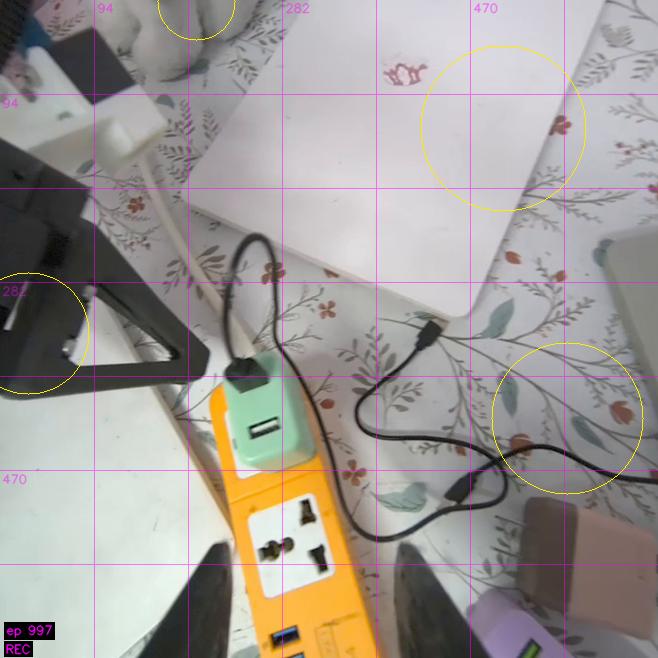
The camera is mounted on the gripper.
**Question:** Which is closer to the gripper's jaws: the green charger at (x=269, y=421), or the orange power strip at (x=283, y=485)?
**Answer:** the green charger

